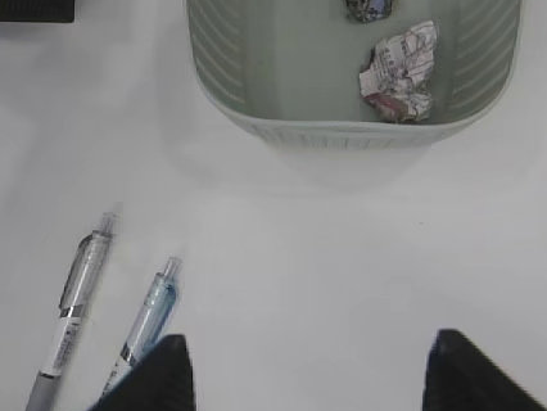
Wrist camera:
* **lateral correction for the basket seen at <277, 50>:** Left.
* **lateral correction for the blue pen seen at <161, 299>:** Left.
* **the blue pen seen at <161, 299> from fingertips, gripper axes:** Left by 7.9 cm, down by 11.8 cm and forward by 21.1 cm.
